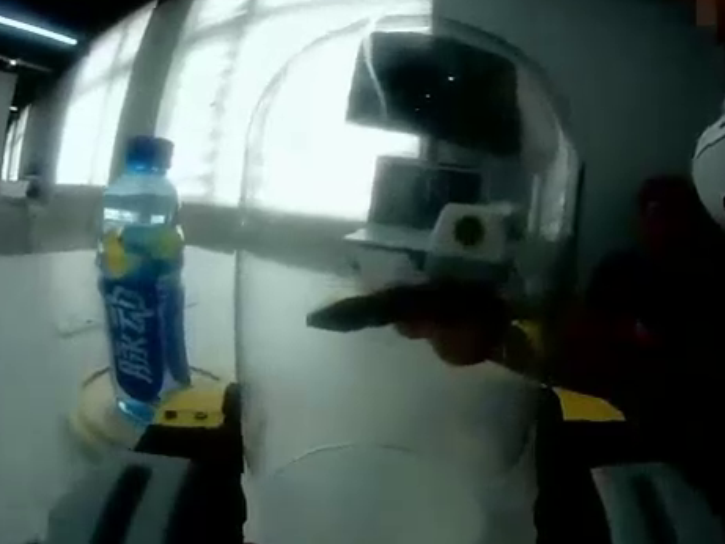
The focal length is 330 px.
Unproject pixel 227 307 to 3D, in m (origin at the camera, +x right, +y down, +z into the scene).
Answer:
(-0.250, 0.068, 0.580)

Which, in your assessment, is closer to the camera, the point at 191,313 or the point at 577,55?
the point at 191,313

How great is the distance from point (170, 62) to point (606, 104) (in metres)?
2.698

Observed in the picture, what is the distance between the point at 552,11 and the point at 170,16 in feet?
9.070

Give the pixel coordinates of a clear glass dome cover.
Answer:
(398, 197)

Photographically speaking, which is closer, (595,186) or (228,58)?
(595,186)

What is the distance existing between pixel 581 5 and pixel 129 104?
309.6cm

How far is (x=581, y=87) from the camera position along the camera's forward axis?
3.138ft

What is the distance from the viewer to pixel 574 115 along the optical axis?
3.253 feet

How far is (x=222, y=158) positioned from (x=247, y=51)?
67.2cm

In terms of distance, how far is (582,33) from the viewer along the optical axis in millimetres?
913

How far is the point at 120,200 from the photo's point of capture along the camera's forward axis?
17.2cm

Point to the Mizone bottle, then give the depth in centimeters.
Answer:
(139,299), 18.4 centimeters

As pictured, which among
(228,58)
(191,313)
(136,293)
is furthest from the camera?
(228,58)

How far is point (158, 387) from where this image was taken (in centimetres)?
19.8

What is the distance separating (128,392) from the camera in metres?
0.193

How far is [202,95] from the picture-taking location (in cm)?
170.2

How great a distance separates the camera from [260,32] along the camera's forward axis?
60.47 inches

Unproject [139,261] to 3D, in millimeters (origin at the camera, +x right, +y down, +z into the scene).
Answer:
(-144, -4, 180)
